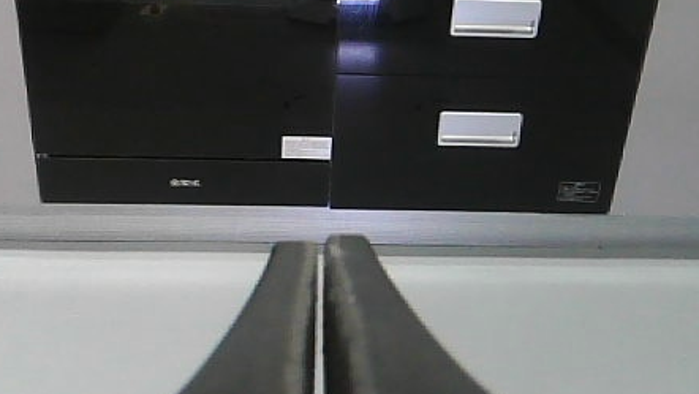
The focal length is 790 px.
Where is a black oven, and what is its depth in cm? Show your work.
Location: (179, 24)
Opposite edges: (23, 51), (333, 56)
Size in pixels = sqrt((333 - 23)^2 + (56 - 51)^2) = 310 px
Actual size: about 57.2 cm
Distance from the camera = focal length * actual size / size in pixels = 790 * 57.2 / 310 = 145.8 cm
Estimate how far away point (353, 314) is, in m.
0.095
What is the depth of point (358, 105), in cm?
154.5
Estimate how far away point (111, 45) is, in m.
1.466
